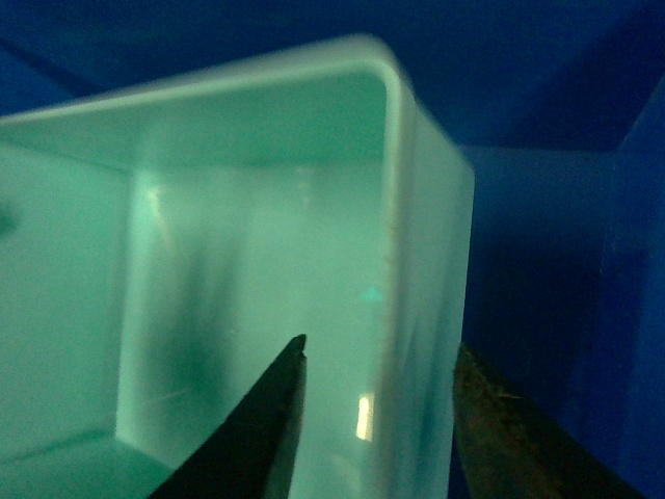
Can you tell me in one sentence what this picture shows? A pale green, glossy plastic container sits against a deep blue background, with two dark gripper fingertips reaching in from the bottom edge.
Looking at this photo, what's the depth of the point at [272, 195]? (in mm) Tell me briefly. The depth is 244 mm.
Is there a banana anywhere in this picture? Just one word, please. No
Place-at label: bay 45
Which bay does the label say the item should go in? The item should go in bay 45.
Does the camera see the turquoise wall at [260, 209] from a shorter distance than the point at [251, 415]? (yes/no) No.
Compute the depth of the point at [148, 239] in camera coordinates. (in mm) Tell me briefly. Roughly 308 mm from the viewpoint.
